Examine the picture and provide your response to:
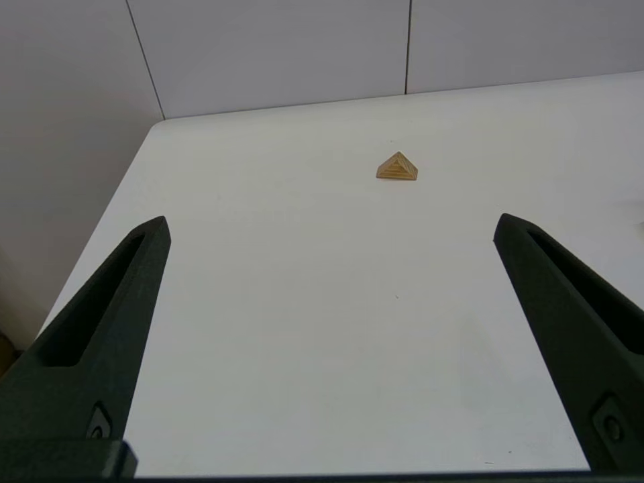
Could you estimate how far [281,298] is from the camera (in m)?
0.390

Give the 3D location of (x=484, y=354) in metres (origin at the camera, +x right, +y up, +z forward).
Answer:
(0.124, -0.086, 0.332)

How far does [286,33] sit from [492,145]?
0.338m

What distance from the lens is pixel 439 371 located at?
1.060ft

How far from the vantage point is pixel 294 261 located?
42.6 cm

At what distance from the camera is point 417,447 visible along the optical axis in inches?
11.07

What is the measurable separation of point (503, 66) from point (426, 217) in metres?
0.383

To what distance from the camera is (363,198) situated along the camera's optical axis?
1.645 feet

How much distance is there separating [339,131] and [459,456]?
47.0 centimetres

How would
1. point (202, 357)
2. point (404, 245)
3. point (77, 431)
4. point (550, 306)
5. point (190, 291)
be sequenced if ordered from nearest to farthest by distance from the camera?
point (77, 431)
point (550, 306)
point (202, 357)
point (190, 291)
point (404, 245)

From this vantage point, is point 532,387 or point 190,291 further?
point 190,291

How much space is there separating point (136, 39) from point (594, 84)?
0.707 meters

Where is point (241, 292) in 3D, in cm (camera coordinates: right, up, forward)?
(-7.5, -4.7, 39.7)

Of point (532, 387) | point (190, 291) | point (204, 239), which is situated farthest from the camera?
point (204, 239)

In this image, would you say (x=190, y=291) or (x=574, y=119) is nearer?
(x=190, y=291)

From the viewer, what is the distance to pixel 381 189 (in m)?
0.511

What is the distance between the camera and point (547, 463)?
269 mm

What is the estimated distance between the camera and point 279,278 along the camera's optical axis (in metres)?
0.408

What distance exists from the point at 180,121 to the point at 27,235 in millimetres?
452

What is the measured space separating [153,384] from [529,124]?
1.874ft

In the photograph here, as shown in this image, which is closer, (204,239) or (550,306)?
(550,306)

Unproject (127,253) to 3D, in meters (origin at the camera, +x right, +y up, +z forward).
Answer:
(-0.045, -0.003, 0.099)

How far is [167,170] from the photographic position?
1.909 feet
